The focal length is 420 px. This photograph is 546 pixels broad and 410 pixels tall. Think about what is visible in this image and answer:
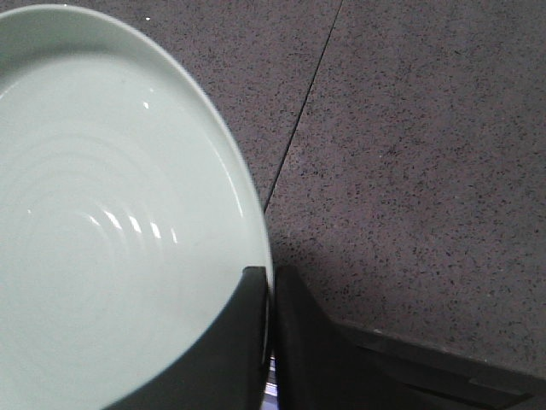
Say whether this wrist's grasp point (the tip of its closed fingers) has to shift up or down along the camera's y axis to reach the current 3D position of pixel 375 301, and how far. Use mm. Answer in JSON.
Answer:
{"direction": "down", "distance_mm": 39}

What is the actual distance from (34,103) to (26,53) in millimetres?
20

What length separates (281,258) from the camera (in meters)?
0.29

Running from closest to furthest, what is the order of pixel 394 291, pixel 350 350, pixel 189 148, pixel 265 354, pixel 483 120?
pixel 350 350 → pixel 265 354 → pixel 189 148 → pixel 394 291 → pixel 483 120

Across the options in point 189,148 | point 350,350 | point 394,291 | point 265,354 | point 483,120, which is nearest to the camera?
point 350,350

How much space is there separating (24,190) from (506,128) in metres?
0.33

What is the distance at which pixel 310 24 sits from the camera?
1.448ft

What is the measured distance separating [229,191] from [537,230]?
0.754 ft

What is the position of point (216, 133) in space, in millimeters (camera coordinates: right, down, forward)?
(-19, -19, 143)

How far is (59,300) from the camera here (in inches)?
6.03

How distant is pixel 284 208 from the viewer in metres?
0.31

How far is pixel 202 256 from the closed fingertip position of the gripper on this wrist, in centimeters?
3.4

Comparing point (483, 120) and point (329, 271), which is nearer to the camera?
point (329, 271)

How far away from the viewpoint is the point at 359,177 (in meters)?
0.32

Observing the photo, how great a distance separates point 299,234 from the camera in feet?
0.97

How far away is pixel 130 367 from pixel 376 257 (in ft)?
0.59

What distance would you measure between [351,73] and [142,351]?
0.32 m

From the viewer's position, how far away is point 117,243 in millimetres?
151

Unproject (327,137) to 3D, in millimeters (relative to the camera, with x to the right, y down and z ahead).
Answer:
(46, -44, 346)

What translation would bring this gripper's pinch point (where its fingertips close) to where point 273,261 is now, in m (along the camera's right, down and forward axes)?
(0.001, 0.019, 0.167)

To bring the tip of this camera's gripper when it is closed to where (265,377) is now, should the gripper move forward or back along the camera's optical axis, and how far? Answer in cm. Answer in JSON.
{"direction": "back", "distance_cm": 1.9}

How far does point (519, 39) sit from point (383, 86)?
138 millimetres

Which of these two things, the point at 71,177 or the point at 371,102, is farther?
the point at 371,102

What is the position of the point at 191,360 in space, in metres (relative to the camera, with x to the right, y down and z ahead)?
(-0.013, 0.028, 0.071)

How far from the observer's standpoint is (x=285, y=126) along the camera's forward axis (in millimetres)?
359

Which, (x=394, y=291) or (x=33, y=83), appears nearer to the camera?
(x=33, y=83)

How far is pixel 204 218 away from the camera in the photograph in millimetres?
146
